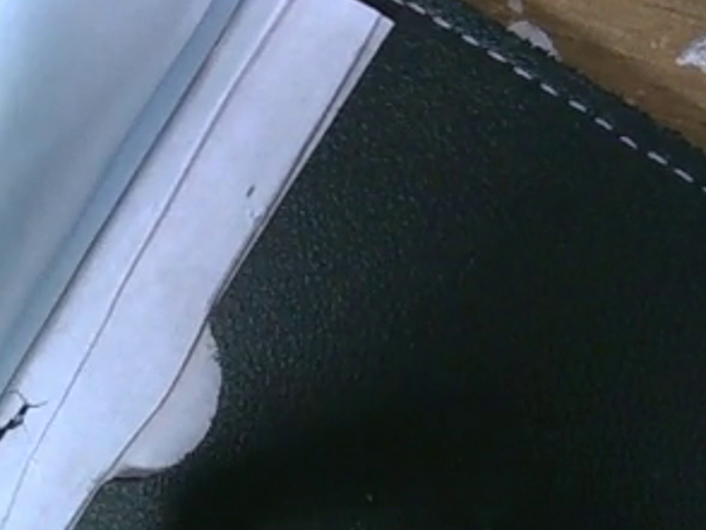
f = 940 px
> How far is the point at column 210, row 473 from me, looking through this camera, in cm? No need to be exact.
11 cm
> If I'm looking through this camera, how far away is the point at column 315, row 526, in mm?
103 mm
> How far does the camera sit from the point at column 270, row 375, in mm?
103 mm
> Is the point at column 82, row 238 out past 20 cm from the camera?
no
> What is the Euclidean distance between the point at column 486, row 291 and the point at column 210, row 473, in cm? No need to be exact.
4 cm
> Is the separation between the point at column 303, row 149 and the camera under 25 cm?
yes
